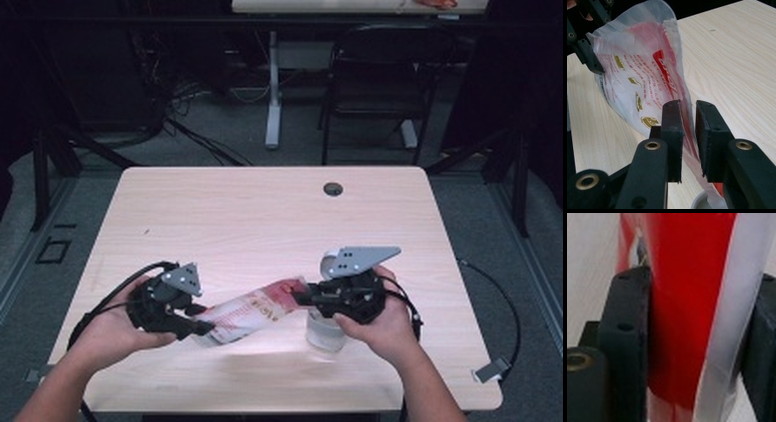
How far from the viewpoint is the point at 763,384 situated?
0.287ft

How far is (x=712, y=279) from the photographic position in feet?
0.287

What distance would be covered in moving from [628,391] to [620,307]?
0.019m

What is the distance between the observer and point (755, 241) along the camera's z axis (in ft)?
0.280

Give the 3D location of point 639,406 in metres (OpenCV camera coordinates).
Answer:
(-0.007, 0.019, 0.087)

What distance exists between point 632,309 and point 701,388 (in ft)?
0.083

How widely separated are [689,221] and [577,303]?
15.3 cm

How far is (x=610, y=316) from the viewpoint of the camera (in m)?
0.087

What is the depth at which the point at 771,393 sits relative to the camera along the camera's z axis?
8.7cm

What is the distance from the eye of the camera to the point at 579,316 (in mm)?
227

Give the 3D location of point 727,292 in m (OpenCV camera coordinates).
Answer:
(0.012, -0.006, 0.088)

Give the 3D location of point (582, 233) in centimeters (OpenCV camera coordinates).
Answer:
(-5.3, -5.0, 23.4)

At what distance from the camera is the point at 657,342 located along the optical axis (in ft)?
0.324

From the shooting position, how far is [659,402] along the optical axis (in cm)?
10.3

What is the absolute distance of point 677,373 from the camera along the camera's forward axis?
9.8cm
